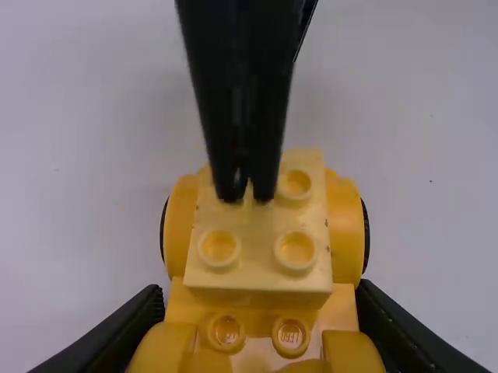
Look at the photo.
sideways + vertical offset from gripper axis to the pale yellow block located at column 257, row 260
Answer in inches. Digits only. Positive means left and up.
(0.0, 1.1)
What's the distance from my viewpoint to the pale yellow block located at column 257, row 260, in inches? Digits only.
2.7
